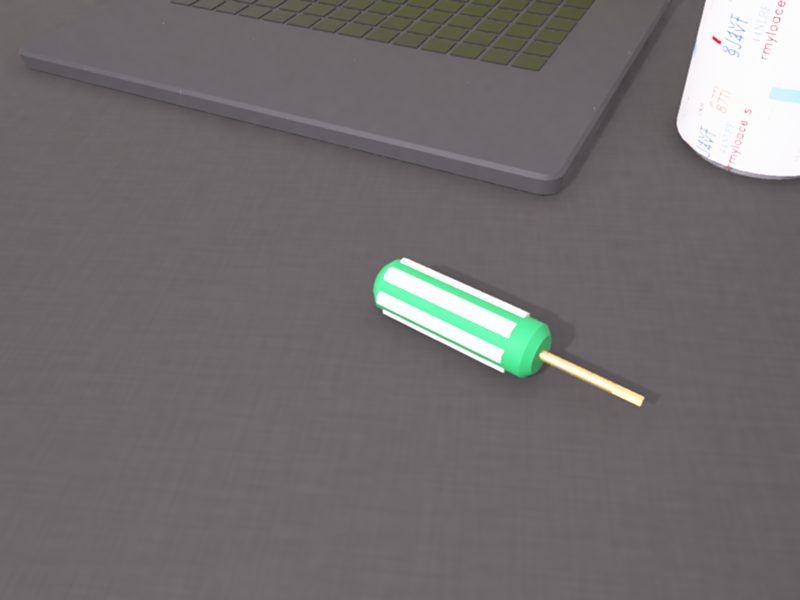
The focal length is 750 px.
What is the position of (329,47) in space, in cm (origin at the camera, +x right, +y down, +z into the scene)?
(-4.3, -15.2, 45.1)

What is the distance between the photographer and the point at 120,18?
19.48 inches

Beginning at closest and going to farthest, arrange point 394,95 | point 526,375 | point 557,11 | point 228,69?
point 526,375 < point 394,95 < point 228,69 < point 557,11

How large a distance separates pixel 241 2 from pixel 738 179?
0.341 metres

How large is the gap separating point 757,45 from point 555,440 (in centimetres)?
19.6

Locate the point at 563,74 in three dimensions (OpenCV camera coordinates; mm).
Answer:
(91, -125, 416)

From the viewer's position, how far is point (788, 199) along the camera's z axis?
0.344 m

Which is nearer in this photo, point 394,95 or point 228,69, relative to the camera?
point 394,95

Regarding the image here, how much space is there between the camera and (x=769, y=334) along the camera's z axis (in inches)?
11.09

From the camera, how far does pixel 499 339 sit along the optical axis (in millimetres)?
259

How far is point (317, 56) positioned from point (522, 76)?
12.2 centimetres

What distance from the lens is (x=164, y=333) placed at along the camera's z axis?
0.292 m

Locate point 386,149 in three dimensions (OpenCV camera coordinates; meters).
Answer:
(-0.007, -0.075, 0.375)

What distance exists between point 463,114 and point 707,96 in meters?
0.117

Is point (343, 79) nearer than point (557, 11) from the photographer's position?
Yes

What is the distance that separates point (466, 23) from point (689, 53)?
0.451ft

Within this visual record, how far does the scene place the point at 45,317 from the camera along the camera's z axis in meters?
0.301

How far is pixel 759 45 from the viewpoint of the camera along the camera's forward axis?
0.316 m

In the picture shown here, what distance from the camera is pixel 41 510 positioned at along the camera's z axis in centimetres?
23.6

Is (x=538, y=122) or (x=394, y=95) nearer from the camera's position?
(x=538, y=122)

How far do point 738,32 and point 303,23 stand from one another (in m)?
0.266

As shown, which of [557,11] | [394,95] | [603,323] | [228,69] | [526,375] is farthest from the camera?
[557,11]

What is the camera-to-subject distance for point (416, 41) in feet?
1.481
